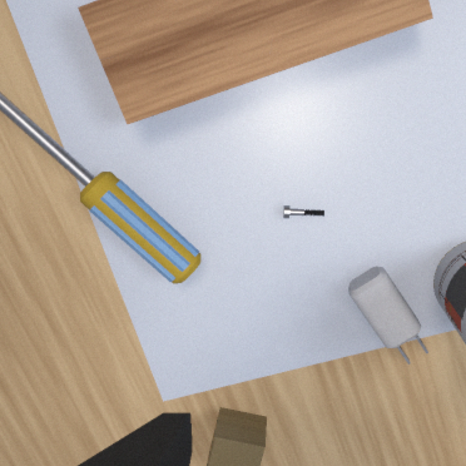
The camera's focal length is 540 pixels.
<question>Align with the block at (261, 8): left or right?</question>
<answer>left</answer>
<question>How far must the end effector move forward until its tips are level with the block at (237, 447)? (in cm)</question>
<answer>around 18.0 cm</answer>
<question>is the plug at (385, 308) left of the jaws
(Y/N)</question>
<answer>N</answer>
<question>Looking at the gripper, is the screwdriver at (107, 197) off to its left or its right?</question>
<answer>left</answer>
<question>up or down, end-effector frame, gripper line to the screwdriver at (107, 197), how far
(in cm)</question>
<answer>up by 1.5 cm</answer>
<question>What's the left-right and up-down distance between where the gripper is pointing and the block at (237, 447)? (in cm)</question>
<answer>left by 4.3 cm, down by 13.7 cm</answer>
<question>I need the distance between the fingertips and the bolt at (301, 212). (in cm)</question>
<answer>around 20.0 cm</answer>
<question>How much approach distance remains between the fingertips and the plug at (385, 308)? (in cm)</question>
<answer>around 18.8 cm</answer>
